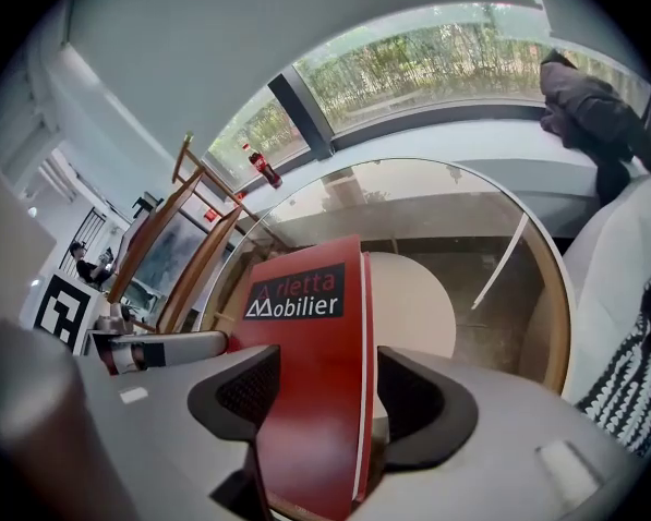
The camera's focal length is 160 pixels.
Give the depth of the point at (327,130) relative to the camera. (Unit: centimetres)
59.2
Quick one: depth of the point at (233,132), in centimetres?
74.5
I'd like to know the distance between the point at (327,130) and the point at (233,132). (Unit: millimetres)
586
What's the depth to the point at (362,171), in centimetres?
33.9
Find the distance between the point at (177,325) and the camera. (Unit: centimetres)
41.7
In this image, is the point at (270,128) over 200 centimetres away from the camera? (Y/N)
N
